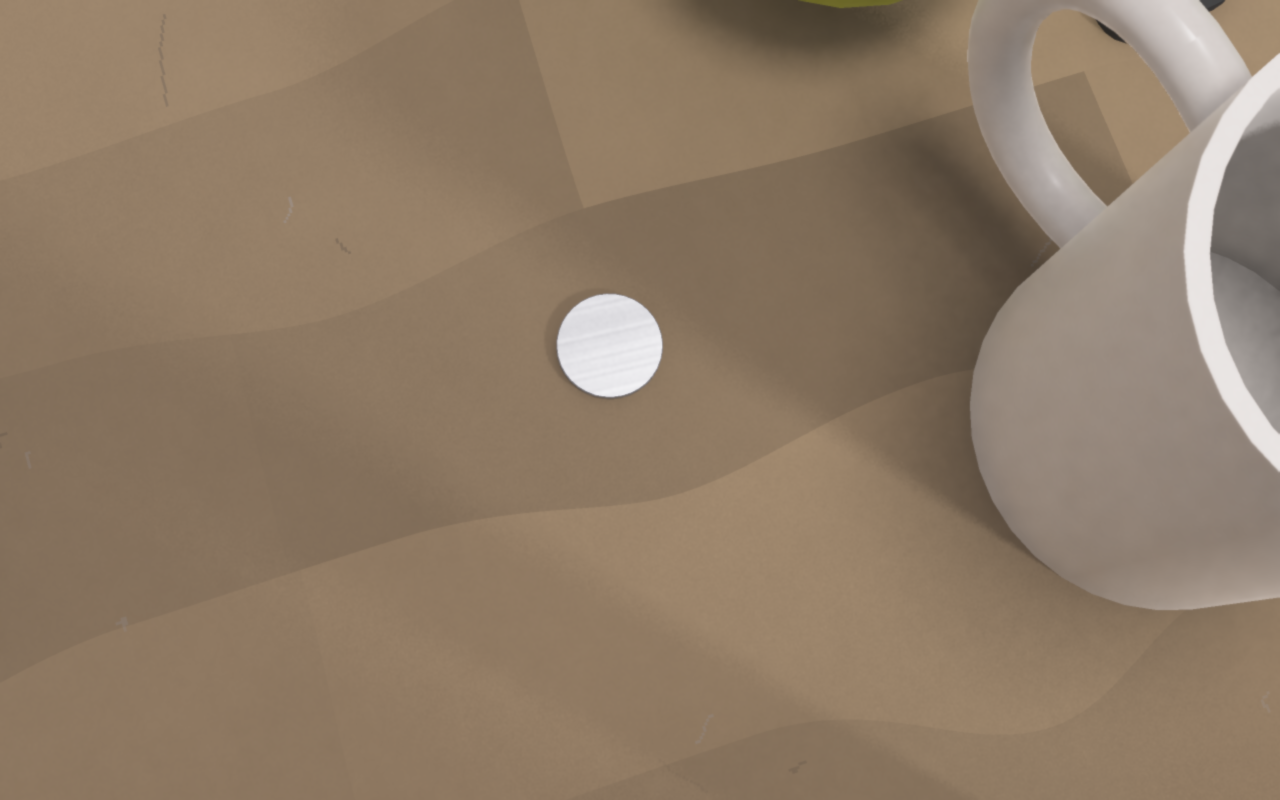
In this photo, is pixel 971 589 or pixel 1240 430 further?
pixel 971 589

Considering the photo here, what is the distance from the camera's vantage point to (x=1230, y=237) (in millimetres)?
287

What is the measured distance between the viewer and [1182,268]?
0.634 ft

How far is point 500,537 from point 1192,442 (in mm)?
124

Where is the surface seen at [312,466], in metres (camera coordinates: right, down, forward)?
(-0.056, 0.011, 0.286)

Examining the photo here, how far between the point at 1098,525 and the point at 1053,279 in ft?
0.12

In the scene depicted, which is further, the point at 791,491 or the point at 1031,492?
the point at 791,491

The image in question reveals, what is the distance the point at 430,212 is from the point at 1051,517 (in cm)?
11.9

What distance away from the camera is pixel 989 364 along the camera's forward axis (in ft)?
0.93

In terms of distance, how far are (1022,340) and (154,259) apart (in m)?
0.15

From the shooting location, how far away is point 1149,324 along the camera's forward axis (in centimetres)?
20.4

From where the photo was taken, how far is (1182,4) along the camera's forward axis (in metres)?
0.21

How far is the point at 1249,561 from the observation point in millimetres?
222

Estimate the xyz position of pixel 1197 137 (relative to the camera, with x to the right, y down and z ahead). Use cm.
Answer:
(6.8, -3.2, 20.4)

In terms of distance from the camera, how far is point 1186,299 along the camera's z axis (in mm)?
192

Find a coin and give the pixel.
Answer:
(609, 346)

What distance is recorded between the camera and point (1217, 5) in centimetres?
30.7

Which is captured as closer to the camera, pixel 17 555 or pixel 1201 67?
pixel 1201 67
